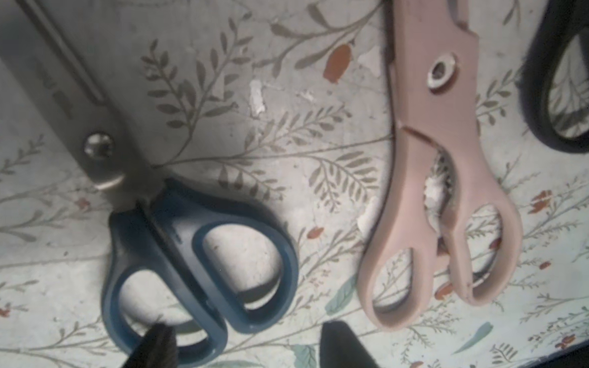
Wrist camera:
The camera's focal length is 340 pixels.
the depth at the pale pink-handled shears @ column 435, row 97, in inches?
4.3 inches
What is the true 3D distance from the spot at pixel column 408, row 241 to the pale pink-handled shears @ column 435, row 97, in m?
0.055 meters
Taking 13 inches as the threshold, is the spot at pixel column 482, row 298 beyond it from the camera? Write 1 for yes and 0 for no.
0
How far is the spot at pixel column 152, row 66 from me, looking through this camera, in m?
0.080 meters
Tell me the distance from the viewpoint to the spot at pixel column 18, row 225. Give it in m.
0.089 meters
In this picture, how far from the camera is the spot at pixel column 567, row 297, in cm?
23.2 centimeters
